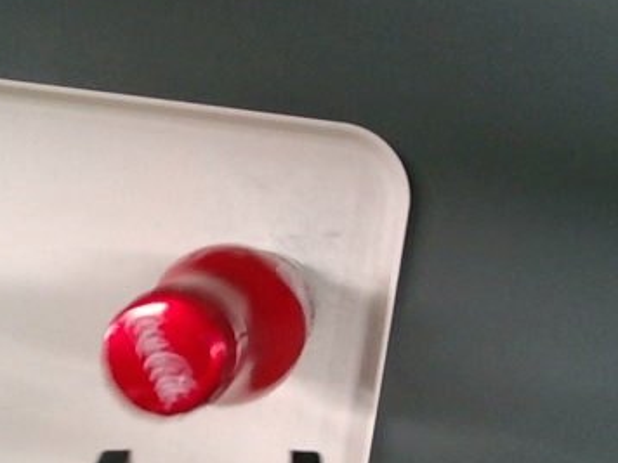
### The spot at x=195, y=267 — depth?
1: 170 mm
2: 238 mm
2: 238 mm

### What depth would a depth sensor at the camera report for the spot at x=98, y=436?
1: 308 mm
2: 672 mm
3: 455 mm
1: 308 mm

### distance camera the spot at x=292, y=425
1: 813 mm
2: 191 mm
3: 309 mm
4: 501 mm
3: 309 mm

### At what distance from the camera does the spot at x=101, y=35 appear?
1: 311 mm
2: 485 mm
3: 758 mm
1: 311 mm

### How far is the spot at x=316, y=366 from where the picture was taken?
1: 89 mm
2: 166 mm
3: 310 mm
3: 310 mm

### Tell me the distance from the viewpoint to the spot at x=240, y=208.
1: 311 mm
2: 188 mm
1: 311 mm

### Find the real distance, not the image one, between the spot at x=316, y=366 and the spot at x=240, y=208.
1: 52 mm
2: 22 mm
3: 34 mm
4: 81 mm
4: 81 mm

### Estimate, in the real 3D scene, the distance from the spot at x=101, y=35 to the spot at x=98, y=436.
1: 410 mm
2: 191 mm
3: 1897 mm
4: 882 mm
2: 191 mm

